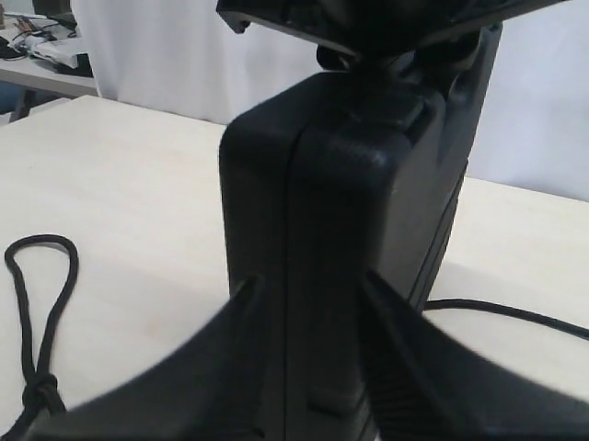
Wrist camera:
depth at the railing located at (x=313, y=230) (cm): Railing not found.
closest to lens, the point at (x=493, y=391) or the point at (x=67, y=81): point at (x=493, y=391)
depth of the point at (x=311, y=328) (cm): 16.2
straight-line distance the point at (x=248, y=334) to the case located at (x=340, y=230) (cm): 5.4
